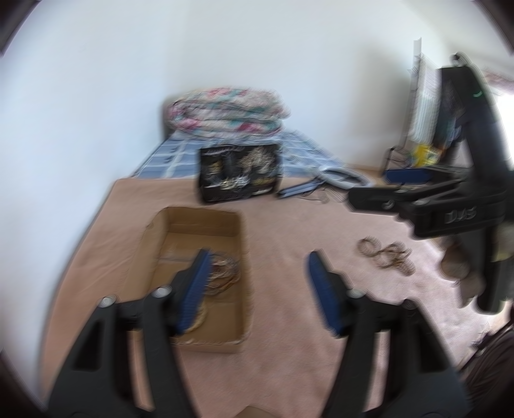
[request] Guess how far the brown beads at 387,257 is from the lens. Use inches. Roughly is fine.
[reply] 15
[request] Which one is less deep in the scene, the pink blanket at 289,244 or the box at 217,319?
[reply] box
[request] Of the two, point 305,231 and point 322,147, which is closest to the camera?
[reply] point 305,231
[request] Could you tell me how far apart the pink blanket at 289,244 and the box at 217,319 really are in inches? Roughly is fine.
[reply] 9
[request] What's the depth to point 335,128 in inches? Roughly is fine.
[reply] 71
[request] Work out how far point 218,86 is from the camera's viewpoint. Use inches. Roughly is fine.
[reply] 55
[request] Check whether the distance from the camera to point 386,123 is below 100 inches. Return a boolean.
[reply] true
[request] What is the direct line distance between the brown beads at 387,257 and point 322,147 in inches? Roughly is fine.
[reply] 66
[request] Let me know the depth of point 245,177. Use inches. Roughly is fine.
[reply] 21
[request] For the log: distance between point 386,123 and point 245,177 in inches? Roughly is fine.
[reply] 85
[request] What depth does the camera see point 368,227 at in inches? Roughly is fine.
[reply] 19
